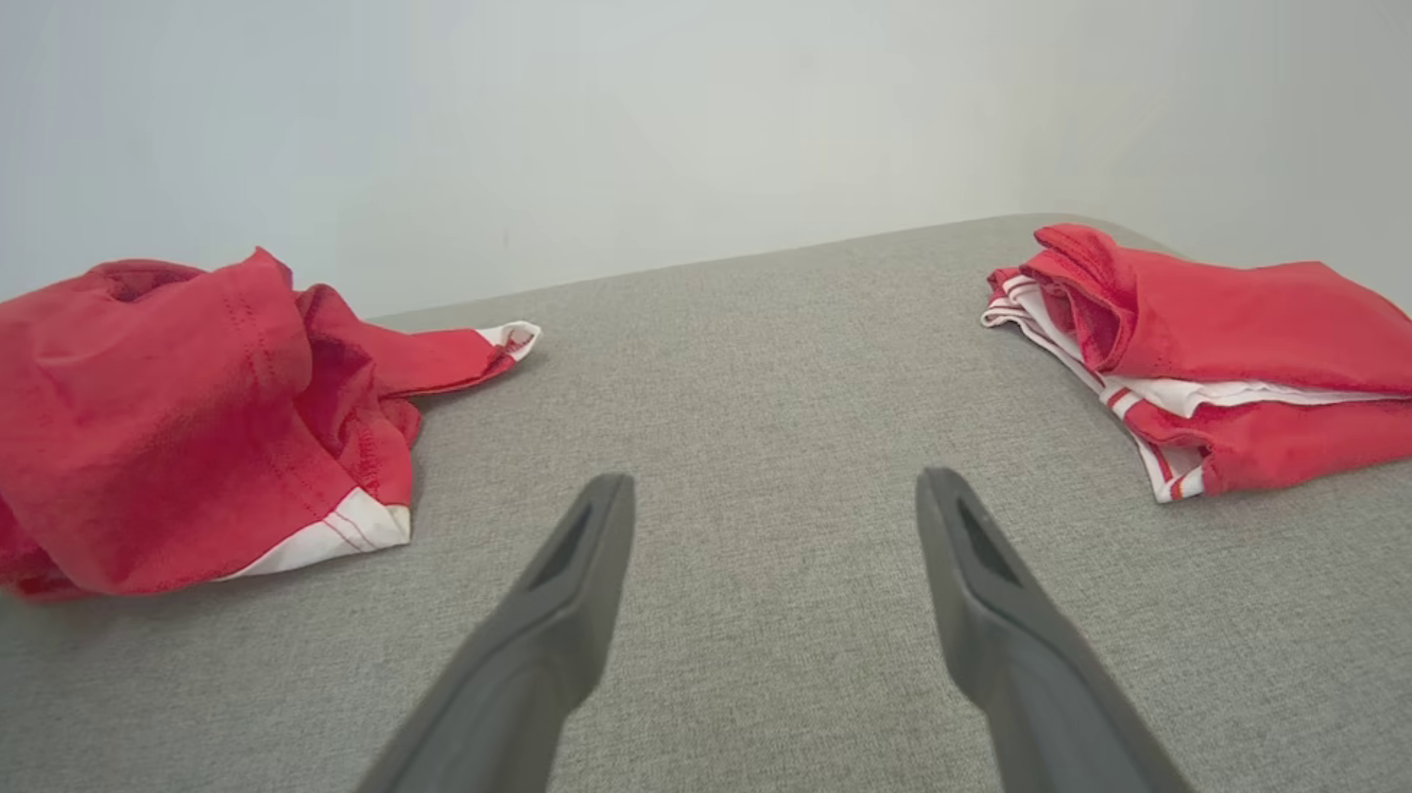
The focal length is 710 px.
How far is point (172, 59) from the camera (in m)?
0.523
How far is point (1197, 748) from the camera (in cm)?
18.4
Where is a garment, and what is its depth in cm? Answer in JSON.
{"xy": [136, 421], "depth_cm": 20.9}
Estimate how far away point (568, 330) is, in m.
0.394
